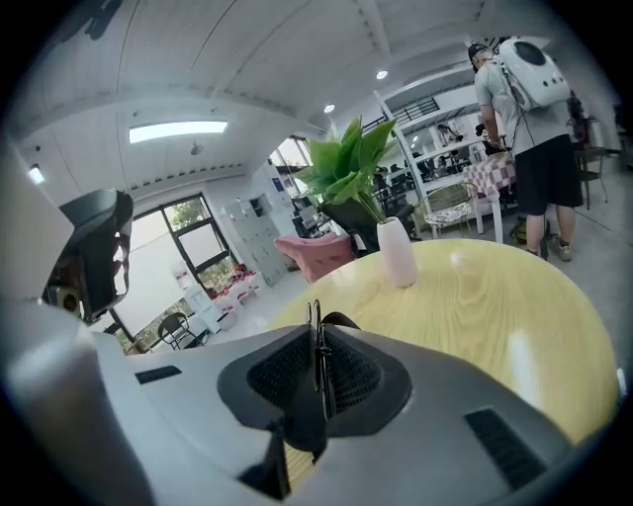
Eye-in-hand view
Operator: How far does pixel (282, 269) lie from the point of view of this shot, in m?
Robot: 3.193 m
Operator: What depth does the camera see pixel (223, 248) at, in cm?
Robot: 296.6 cm
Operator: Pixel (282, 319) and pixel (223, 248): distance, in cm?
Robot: 328.8 cm
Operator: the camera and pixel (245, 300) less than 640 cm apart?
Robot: yes
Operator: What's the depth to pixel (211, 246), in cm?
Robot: 279.0 cm
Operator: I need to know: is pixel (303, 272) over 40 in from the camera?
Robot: yes
